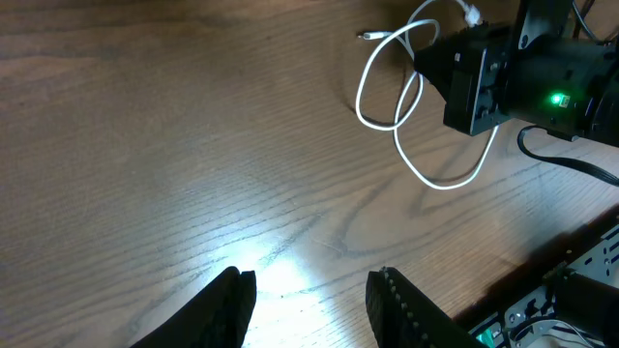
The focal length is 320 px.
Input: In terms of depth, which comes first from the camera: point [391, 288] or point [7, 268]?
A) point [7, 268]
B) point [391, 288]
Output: B
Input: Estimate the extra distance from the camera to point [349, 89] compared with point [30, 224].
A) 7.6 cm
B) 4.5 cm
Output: A
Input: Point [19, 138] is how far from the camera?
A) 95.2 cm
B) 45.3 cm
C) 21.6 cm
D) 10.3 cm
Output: C
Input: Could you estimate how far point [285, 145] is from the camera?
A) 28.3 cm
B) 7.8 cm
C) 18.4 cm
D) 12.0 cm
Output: A
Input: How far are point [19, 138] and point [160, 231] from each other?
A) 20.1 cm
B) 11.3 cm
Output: B
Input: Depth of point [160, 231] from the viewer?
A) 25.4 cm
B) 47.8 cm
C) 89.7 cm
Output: A
